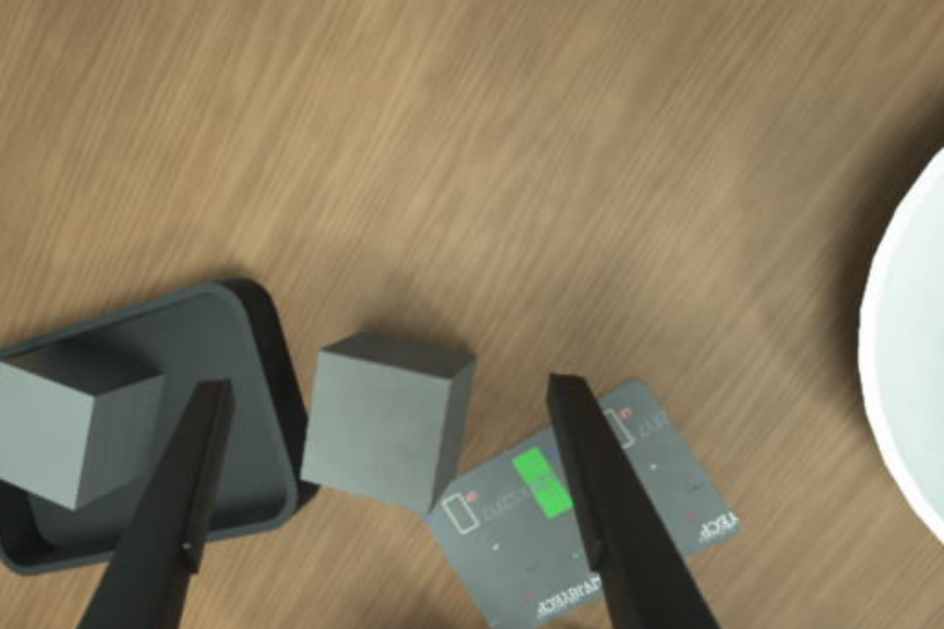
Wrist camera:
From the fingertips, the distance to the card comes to twelve centimetres.
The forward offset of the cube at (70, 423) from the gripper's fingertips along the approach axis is seven centimetres.
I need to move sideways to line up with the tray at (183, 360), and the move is seven centimetres to the left.
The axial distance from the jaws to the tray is ten centimetres.
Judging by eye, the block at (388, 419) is twenty-one centimetres from the camera.
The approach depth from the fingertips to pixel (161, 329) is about eleven centimetres.
